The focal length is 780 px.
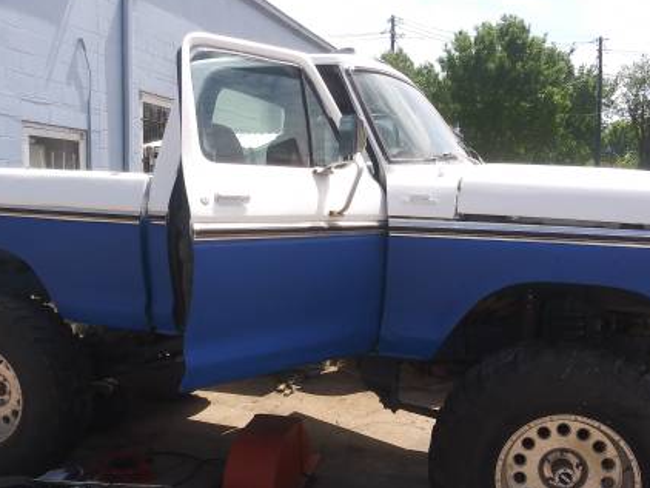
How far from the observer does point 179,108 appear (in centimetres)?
338

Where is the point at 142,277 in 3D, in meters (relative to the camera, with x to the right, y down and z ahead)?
(-0.87, 0.16, 3.67)

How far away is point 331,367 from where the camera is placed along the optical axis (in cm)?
414

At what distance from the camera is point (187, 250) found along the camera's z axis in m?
3.59

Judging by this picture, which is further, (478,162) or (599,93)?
(599,93)

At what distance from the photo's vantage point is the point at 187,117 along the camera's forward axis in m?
3.35

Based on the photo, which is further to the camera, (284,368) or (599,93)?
(599,93)

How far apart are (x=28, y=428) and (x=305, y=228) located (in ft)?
5.96

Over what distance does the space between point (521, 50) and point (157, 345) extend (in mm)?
25426

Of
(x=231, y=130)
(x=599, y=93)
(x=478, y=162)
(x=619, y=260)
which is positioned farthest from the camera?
(x=599, y=93)

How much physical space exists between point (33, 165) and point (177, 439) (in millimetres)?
3588

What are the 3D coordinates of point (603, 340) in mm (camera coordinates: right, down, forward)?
(1283, 449, 3627)

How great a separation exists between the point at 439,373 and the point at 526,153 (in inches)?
945

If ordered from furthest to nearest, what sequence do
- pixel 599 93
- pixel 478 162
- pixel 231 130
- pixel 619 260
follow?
pixel 599 93 → pixel 478 162 → pixel 231 130 → pixel 619 260

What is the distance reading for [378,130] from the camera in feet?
13.2

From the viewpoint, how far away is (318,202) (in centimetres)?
352

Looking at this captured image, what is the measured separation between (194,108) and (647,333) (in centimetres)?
229

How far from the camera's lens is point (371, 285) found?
3559 mm

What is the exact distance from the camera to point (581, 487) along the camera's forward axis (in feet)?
10.5

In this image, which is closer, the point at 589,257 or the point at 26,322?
the point at 589,257

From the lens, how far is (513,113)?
26.5m

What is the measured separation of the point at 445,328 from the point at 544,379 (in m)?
0.48

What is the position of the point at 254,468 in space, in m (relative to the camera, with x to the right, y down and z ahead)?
(-0.35, 1.13, 3.87)
